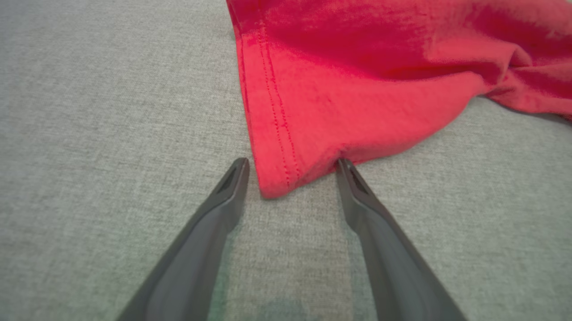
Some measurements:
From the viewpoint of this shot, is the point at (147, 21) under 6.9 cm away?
no
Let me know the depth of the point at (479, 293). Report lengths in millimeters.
86 mm
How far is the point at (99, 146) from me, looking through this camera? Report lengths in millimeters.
101 mm
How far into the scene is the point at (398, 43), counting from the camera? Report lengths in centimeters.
12.3 cm
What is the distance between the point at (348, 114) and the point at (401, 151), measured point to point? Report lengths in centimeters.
3.4 cm
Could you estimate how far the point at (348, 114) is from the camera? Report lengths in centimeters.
11.3 cm
